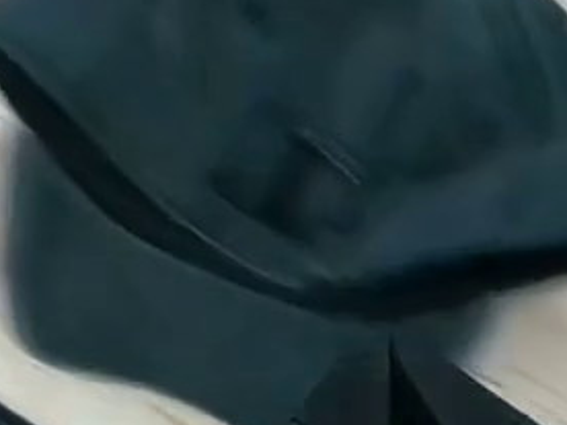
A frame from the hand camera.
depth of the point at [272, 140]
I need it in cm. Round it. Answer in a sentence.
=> The estimated depth of the point at [272, 140] from the camera is 27 cm.
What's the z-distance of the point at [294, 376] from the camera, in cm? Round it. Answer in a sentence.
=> From the lens, the point at [294, 376] is about 27 cm away.
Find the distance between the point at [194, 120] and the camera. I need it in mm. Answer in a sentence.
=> In camera coordinates, the point at [194, 120] has a depth of 272 mm.
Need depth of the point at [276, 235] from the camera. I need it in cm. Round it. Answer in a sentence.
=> The camera sees the point at [276, 235] at a depth of 27 cm.
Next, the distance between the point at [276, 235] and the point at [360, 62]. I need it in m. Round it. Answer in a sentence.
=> Measured point to point, the point at [276, 235] and the point at [360, 62] are 0.07 m apart.
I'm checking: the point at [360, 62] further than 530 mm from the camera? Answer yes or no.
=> No
